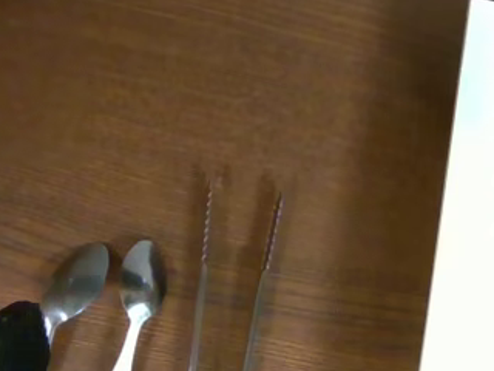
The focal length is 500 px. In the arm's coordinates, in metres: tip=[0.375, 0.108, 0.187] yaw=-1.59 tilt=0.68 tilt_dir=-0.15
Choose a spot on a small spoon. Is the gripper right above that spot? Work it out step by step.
Small spoon: pixel (74, 289)
Going straight down, the gripper lands at: (248, 283)
Error right in the image ≈ -0.092 m
Error up in the image ≈ -0.004 m
Image right, in the arm's axes = (cos(yaw), sin(yaw)) = (cos(-1.59), sin(-1.59)) = (-0.019, -1.000)
Image up, in the arm's axes = (-sin(yaw), cos(yaw)) = (1.000, -0.019)
Move = error right × image right + error up × image up = -0.092 × (-0.019, -1.000) + (-0.004) × (1.000, -0.019) = (-0.002, 0.092) m
Target = tip + move = (0.375, 0.108) + (-0.002, 0.092) = (0.373, 0.200) m
Distance to move = √((-0.002)² + 0.092²) = 0.092 m
Lined up (within 0.02 m)? 0.092 ≥ 0.02, so no
